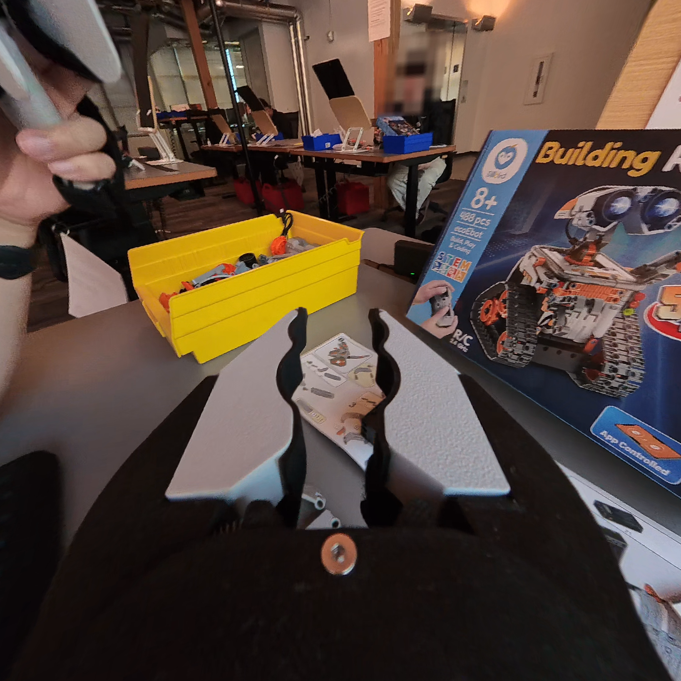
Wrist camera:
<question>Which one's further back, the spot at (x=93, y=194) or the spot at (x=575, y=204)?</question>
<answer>The spot at (x=575, y=204).</answer>
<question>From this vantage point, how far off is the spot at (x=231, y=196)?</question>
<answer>Depth: 190 inches.</answer>
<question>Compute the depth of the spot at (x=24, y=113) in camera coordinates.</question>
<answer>Its depth is about 7 inches.</answer>
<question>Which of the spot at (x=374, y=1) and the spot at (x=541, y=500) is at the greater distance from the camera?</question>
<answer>The spot at (x=374, y=1), by depth.</answer>
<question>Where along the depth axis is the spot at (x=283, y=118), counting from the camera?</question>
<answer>Around 152 inches.</answer>
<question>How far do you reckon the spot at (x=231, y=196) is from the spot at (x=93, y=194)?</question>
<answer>It comes to 208 inches.</answer>
